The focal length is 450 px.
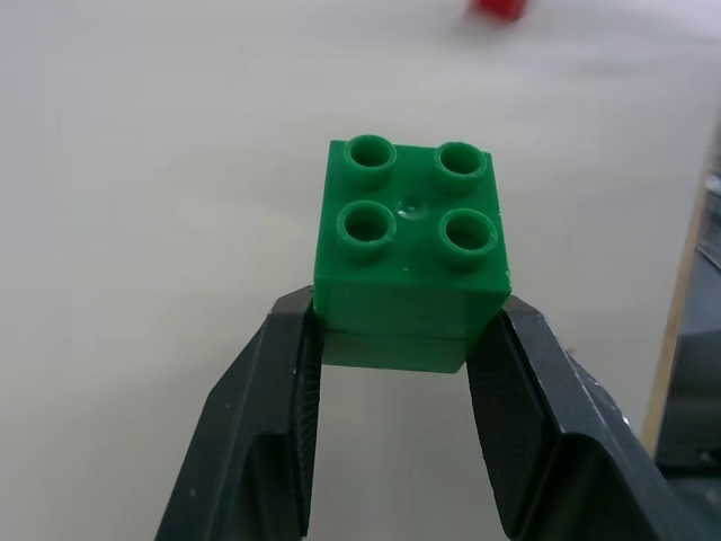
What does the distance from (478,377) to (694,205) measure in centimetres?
20.4

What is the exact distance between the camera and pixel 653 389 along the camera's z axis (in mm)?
148

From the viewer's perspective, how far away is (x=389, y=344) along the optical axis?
89mm

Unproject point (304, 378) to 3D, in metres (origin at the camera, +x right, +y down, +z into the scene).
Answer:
(-0.009, 0.017, 0.070)

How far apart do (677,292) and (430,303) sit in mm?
156

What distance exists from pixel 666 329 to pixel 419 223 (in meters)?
0.140

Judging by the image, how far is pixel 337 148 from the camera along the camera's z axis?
89 millimetres

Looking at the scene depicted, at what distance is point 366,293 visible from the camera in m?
0.076

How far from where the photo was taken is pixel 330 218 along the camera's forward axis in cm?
8.0

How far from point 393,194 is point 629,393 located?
0.118 m

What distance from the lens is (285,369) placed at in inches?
2.64

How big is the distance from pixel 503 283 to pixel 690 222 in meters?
0.194

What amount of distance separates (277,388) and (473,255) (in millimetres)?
36

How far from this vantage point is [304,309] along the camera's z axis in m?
0.083

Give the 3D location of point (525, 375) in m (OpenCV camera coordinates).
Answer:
(0.025, 0.016, 0.067)

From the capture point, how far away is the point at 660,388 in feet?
0.489

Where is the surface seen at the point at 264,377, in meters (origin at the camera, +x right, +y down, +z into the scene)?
(-0.014, 0.016, 0.066)

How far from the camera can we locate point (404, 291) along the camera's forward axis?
7.4 cm
